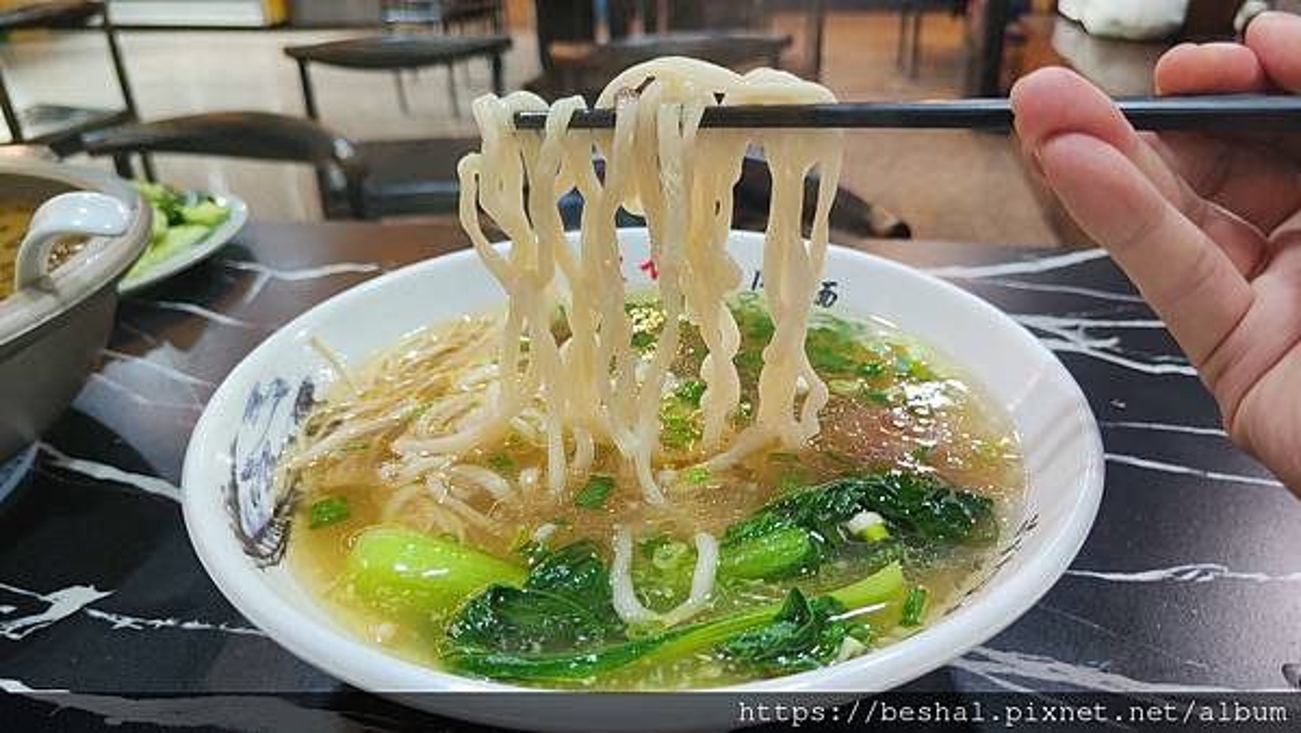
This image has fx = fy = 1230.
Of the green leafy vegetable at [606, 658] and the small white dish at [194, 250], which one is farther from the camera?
The small white dish.
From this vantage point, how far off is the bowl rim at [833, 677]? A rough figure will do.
About 26 centimetres.
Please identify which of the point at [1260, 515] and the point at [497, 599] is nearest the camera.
The point at [497, 599].
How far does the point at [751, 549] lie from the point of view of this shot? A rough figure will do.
About 33 centimetres.
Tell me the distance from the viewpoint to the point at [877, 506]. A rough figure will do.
About 34 centimetres.
